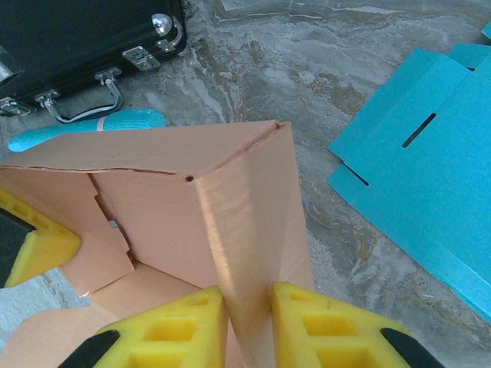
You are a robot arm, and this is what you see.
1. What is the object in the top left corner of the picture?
It is a black case with a silver handle and metal latches.
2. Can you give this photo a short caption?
Yellow gripper fingers hold a brown cardboard box above a grey marbled surface, with a black case and flat blue cardboard nearby.
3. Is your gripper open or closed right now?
It is closed on the edge of a cardboard box, with a yellow finger on each side of it.
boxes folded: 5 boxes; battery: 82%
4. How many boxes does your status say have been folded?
The status says 5 boxes have been folded.
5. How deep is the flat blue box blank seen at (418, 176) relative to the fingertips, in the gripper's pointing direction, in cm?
Around 17.3 cm.
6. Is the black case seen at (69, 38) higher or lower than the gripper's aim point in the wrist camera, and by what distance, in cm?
Up by 7.8 cm.
